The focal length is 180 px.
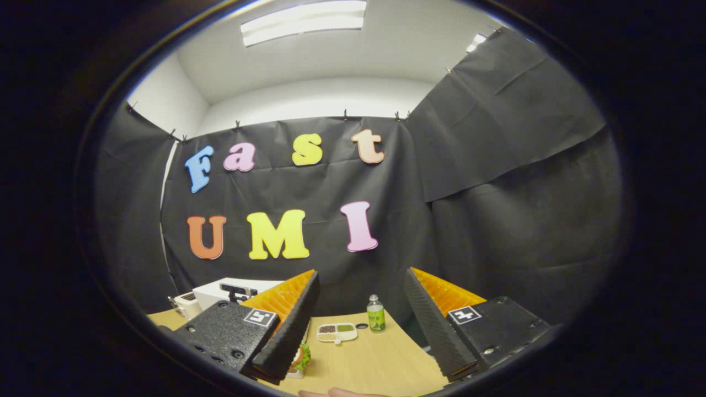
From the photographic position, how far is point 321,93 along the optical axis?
1.506m

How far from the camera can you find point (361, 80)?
5.629ft

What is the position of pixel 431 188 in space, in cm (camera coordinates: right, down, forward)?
(41.0, -8.5, 88.8)

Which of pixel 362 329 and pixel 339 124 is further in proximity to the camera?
pixel 339 124

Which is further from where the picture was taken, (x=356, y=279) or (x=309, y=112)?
(x=309, y=112)

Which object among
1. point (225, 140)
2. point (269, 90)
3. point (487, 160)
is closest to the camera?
point (487, 160)

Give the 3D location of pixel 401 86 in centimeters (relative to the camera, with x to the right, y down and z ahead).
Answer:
(60.5, -171.2, 178.5)

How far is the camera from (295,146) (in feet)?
3.442

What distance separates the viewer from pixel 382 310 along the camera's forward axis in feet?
1.688

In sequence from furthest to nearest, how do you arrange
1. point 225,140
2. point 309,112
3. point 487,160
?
point 309,112, point 225,140, point 487,160

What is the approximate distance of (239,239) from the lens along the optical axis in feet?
2.756

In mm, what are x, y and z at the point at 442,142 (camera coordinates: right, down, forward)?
(446, -347, 778)

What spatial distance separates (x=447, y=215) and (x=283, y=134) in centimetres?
115.4

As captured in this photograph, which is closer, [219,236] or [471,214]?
[471,214]

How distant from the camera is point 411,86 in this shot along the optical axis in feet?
5.943

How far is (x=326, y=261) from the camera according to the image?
87.8cm

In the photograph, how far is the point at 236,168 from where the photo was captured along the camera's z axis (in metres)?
0.935

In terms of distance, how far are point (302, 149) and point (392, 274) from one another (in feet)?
3.290

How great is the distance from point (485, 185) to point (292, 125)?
1.210 meters

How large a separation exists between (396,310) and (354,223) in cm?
62.0

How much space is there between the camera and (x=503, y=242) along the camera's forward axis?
445 mm

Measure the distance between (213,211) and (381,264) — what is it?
107.0 cm

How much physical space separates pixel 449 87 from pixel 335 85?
1.471 m
